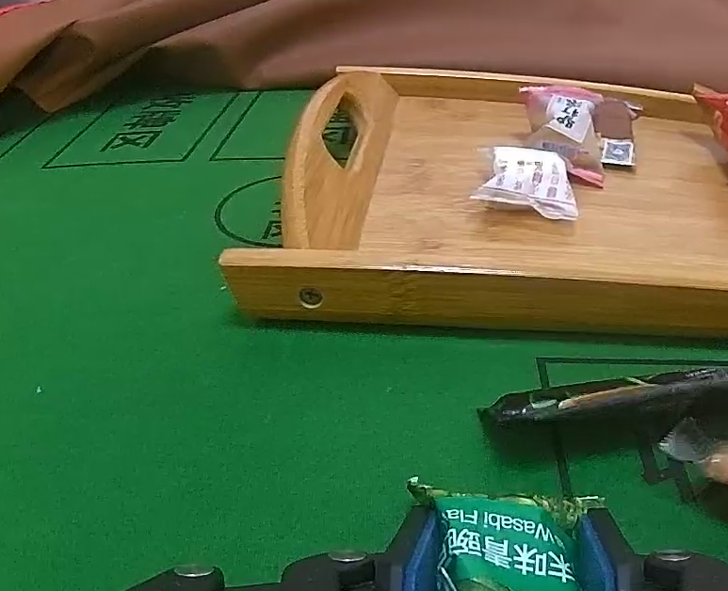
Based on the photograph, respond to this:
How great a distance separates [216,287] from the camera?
0.902 ft

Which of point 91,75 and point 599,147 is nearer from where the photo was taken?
point 599,147

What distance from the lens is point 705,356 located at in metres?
0.230

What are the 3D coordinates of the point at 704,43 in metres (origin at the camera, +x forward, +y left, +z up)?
(0.495, -0.263, 0.211)

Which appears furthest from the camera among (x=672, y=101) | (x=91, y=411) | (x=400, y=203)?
(x=672, y=101)

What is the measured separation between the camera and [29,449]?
0.664 ft

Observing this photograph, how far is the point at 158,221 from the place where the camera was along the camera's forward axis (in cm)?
32.6

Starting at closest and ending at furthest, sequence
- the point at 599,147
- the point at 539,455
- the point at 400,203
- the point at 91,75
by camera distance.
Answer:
the point at 539,455 < the point at 400,203 < the point at 599,147 < the point at 91,75

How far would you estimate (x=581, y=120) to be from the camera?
33.2 cm

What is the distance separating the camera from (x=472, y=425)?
207mm

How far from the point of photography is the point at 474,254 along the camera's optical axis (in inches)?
10.66

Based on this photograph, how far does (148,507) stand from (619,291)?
0.163 meters

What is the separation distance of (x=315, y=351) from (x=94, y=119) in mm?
319

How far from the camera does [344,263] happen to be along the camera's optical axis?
0.760 feet

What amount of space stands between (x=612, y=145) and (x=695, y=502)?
9.20 inches

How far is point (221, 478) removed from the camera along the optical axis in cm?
19.2

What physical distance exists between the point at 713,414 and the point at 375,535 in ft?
0.365

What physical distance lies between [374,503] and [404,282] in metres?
0.078

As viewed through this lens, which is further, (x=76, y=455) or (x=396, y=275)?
(x=396, y=275)

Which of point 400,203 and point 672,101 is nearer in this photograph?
point 400,203

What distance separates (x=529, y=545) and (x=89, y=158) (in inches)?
14.31

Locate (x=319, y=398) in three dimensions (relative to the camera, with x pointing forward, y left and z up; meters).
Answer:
(0.219, 0.014, -0.032)

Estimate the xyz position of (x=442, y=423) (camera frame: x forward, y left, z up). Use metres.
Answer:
(0.208, -0.023, -0.038)
